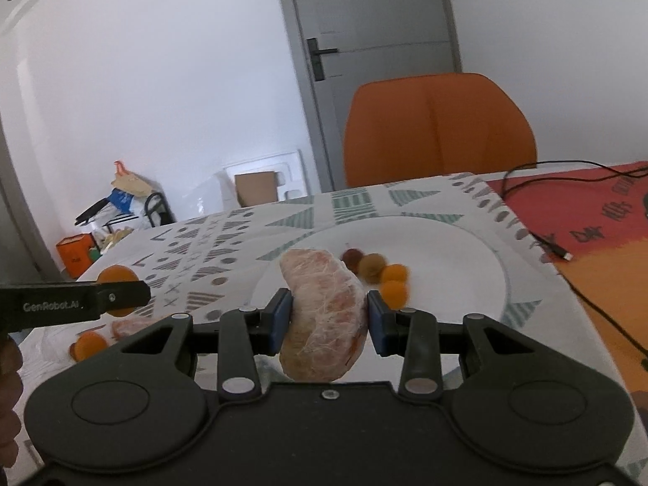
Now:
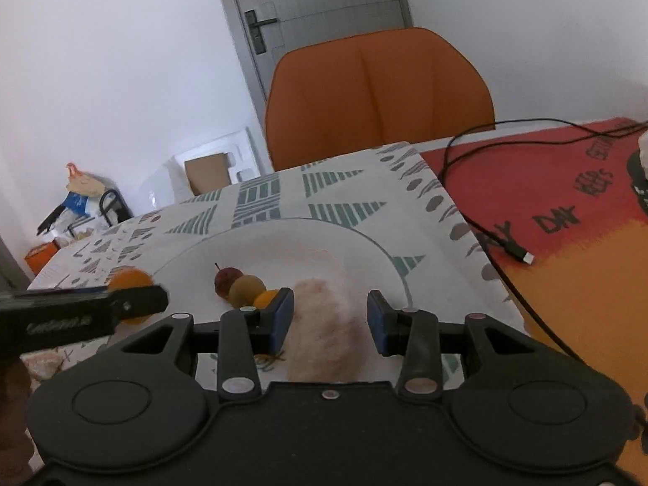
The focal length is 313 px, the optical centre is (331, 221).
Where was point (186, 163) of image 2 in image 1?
[236, 176]
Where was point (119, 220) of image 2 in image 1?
[162, 222]
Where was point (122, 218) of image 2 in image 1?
[166, 221]
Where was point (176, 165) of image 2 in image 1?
[227, 177]
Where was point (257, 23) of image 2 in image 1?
[318, 51]
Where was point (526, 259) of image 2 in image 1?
[566, 257]
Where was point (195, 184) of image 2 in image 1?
[243, 197]
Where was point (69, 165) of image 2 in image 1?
[117, 163]
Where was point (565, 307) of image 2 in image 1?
[595, 288]
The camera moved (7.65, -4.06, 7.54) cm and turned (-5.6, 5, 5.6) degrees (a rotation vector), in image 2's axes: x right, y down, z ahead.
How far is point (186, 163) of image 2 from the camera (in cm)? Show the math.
In image 1: (236, 176)
Lens distortion: too large to triangulate
Depth by eye ~ 157.4 cm
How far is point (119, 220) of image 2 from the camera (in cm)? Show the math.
In image 1: (162, 222)
Lens distortion: too large to triangulate
Depth by eye ~ 161.1 cm
